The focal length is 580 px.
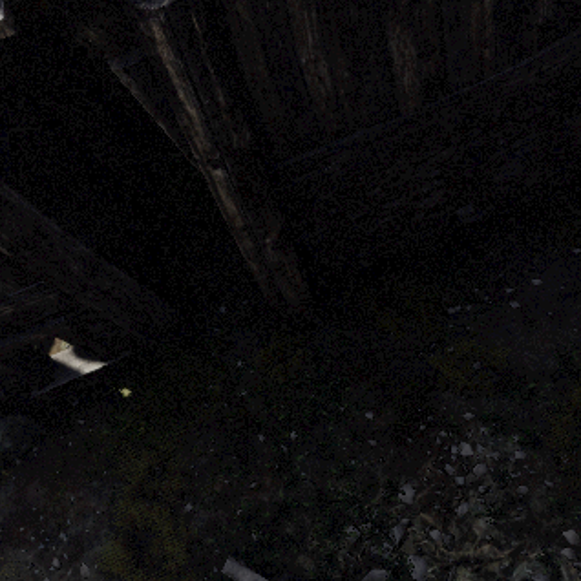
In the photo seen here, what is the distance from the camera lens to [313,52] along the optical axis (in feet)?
16.1

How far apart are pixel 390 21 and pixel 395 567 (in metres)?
4.94

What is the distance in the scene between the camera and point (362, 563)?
5.83 m

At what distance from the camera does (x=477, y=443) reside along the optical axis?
6123mm

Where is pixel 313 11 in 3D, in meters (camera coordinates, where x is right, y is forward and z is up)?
(0.17, 4.63, 2.17)

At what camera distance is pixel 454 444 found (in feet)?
20.3

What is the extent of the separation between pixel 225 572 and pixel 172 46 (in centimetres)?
498

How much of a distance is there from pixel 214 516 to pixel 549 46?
5809 millimetres

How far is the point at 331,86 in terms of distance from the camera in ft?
17.0

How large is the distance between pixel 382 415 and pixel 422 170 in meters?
2.72

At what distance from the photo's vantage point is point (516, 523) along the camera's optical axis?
5.64 metres

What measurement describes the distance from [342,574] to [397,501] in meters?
0.91

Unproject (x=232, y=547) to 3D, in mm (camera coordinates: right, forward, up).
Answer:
(-627, 6192, -2766)

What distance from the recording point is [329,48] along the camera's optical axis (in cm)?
491

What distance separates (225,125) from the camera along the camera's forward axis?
485 cm

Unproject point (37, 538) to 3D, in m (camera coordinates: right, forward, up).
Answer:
(-3.05, 6.85, -2.98)

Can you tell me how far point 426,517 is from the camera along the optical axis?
5881 millimetres
